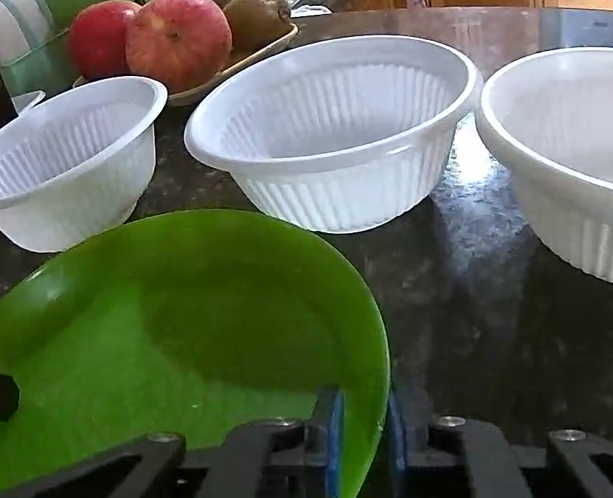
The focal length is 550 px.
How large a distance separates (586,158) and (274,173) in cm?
14.3

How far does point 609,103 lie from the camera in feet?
0.701

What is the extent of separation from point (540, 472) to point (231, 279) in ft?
0.508

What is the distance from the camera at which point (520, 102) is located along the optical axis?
0.209 m

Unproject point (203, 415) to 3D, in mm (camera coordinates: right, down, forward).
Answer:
(-34, 53, 170)

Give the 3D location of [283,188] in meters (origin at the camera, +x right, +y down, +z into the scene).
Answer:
(-0.009, -0.023, 0.208)

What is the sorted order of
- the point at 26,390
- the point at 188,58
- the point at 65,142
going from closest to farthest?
the point at 26,390
the point at 65,142
the point at 188,58

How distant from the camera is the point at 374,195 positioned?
8.36 inches

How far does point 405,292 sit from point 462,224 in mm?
47

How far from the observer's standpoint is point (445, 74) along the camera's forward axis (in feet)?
0.783

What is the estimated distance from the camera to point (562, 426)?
0.153 metres

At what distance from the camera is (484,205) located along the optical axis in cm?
24.2

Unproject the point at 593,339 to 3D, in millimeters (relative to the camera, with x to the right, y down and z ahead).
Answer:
(101, 32, 174)

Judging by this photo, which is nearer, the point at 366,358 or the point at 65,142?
the point at 366,358

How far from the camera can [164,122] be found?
38.7cm

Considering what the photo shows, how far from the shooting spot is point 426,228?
0.238m

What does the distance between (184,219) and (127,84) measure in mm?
127

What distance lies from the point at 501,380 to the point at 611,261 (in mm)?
56

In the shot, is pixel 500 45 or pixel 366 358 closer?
pixel 366 358

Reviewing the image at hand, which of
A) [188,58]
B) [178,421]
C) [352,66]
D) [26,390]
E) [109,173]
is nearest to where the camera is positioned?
[178,421]

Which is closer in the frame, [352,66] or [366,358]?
[366,358]

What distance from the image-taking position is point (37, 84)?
19.38 inches

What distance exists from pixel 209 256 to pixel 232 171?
0.039 metres
